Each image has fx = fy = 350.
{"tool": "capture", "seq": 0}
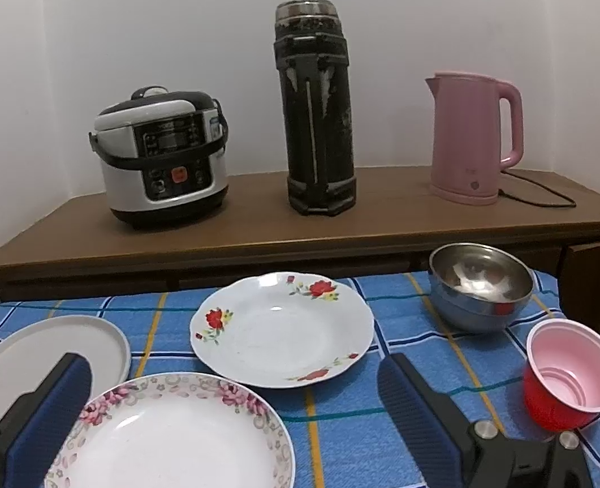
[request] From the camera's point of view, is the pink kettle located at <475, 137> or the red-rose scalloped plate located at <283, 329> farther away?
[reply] the pink kettle
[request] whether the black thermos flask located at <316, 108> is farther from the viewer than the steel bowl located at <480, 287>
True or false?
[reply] true
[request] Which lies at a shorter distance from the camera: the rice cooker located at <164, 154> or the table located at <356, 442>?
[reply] the table
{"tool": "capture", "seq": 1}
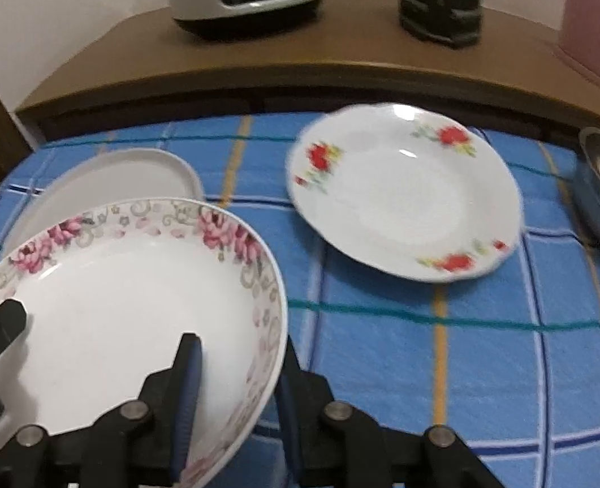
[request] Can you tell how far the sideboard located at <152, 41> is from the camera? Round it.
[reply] 42 centimeters
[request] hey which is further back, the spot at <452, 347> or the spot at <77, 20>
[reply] the spot at <77, 20>
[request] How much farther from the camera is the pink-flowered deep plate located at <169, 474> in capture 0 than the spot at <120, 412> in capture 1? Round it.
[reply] 13 centimeters
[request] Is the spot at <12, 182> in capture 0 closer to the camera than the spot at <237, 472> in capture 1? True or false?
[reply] false
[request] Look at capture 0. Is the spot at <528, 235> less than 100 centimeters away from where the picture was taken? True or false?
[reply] true
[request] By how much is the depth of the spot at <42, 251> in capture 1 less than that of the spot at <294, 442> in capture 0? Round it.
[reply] 7 centimeters
